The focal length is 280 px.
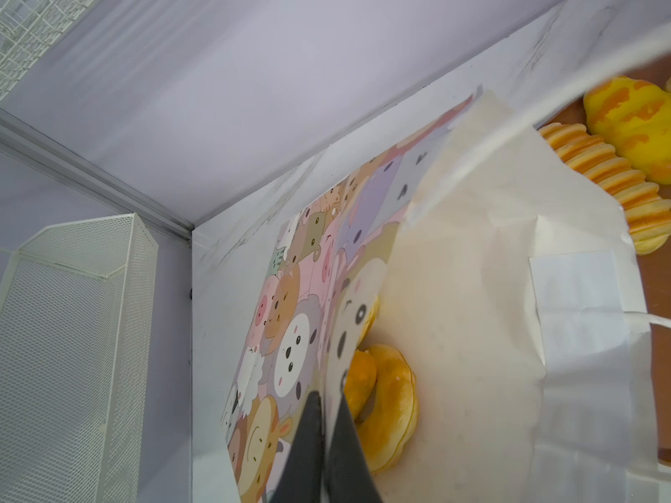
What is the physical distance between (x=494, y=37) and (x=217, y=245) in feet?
1.79

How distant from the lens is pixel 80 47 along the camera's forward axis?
1.058ft

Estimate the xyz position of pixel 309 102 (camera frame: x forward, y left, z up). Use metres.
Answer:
(0.446, 0.042, 0.221)

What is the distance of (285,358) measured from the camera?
0.14 m

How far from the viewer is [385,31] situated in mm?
393

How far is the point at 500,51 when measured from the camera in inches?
16.10

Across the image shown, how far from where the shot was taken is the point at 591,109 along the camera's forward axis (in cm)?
30.6

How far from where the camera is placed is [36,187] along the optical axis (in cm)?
37.9

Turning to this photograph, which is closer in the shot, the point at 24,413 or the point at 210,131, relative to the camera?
the point at 24,413

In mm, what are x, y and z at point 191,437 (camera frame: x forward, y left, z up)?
(404, 208, -250)

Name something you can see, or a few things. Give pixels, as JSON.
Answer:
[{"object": "paper bag", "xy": [477, 279]}]

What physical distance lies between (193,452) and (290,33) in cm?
54.4

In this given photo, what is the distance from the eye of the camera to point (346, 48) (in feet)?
1.30

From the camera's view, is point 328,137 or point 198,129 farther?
point 328,137

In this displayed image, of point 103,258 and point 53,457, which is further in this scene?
point 103,258

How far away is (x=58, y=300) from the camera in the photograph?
328mm

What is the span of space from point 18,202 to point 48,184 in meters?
0.05

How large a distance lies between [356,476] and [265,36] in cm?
43.9
